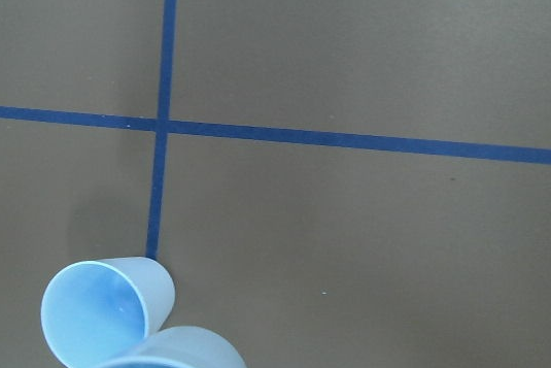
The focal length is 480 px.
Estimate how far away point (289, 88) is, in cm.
35.5
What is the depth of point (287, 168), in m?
0.358
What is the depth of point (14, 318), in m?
0.420
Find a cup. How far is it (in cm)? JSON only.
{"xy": [103, 305], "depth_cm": 37.4}
